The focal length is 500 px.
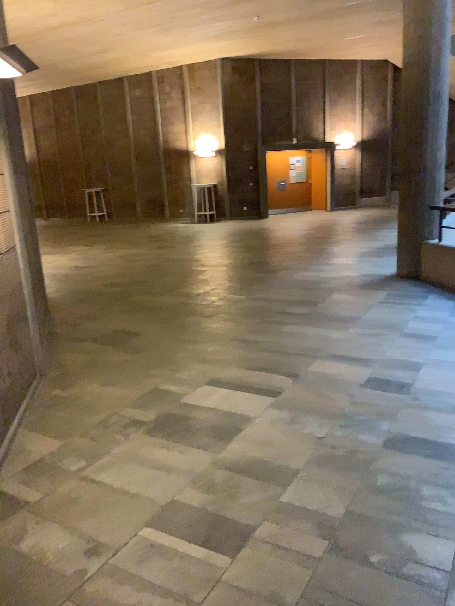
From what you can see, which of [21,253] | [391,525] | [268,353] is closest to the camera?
[391,525]

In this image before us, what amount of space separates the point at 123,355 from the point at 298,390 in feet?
5.42

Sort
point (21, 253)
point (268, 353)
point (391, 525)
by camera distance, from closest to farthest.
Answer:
point (391, 525)
point (21, 253)
point (268, 353)

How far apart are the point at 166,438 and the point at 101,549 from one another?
909 mm

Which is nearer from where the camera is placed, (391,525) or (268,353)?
(391,525)

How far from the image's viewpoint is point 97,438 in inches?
118

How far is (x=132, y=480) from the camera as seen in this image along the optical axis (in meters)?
2.56

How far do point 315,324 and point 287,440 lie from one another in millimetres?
2169

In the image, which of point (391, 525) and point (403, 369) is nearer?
point (391, 525)

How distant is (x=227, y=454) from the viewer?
275 cm

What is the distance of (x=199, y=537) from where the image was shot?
6.97 feet

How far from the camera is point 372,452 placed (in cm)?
268

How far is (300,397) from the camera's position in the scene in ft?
11.1

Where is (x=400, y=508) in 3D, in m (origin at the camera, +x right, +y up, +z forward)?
(0.77, -0.94, 2.22)

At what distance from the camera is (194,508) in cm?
231

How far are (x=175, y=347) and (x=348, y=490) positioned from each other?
2400 mm

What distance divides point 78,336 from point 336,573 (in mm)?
3576

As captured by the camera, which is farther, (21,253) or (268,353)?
(268,353)

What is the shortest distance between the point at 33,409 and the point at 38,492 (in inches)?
39.4

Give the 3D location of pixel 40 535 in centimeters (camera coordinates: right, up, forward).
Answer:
(-81, -104, 219)

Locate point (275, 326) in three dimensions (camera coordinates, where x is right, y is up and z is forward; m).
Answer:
(0.47, -0.30, 4.90)

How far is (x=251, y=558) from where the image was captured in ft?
6.53

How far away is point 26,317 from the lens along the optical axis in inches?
139
